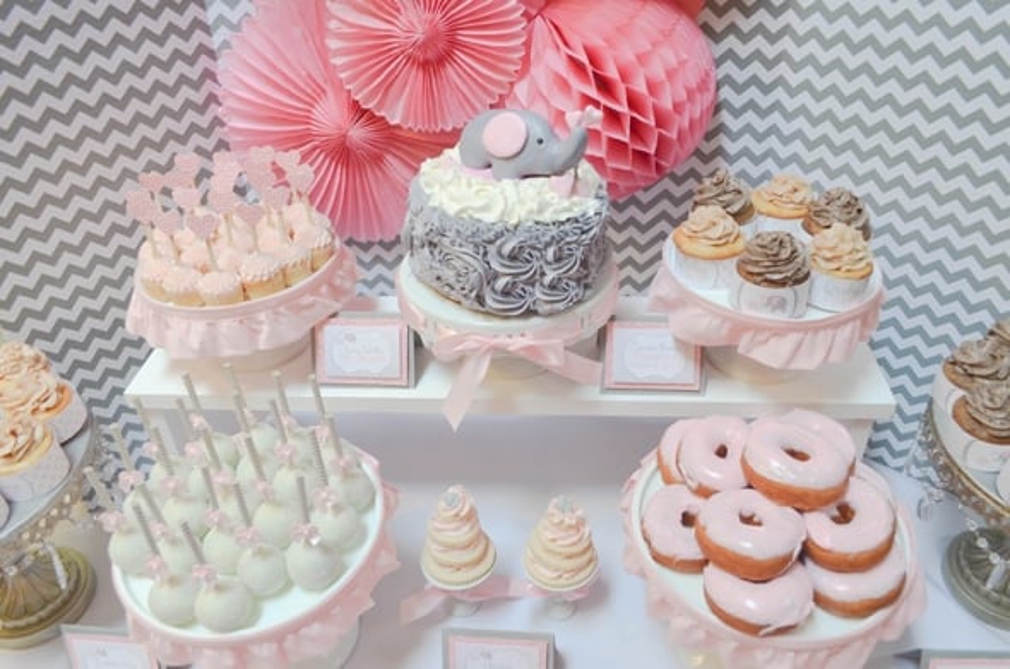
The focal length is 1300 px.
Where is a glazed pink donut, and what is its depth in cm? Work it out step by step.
Position in the image: (793, 464)
Opposite edges: (747, 440), (843, 491)
Size in pixels = √((843 − 747)² + (491 − 440)²) = 109 px
Physical size ≈ 9.2 cm
Depth = focal length × physical size / size in pixels = 1300 × 9.2 / 109 = 109.7 cm
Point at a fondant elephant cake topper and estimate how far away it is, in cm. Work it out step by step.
Position in the image: (522, 144)
Opposite edges: (459, 146), (588, 139)
Size in pixels = √((588 − 459)² + (146 − 139)²) = 129 px
Physical size ≈ 11.4 cm
Depth = focal length × physical size / size in pixels = 1300 × 11.4 / 129 = 114.9 cm
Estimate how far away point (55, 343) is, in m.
1.52
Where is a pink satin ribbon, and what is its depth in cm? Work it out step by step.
Position in the image: (512, 346)
Opposite edges: (435, 358), (598, 361)
Size in pixels = √((598 − 435)² + (361 − 358)²) = 163 px
Physical size ≈ 14.9 cm
Depth = focal length × physical size / size in pixels = 1300 × 14.9 / 163 = 118.8 cm
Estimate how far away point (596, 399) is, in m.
1.27
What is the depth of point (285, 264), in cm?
123.5
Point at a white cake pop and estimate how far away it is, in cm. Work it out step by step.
Position in the image: (166, 584)
Opposite edges: (136, 505), (184, 625)
Size in pixels = √((184 − 136)² + (625 − 505)²) = 129 px
Physical size ≈ 10.7 cm
Depth = focal length × physical size / size in pixels = 1300 × 10.7 / 129 = 107.8 cm
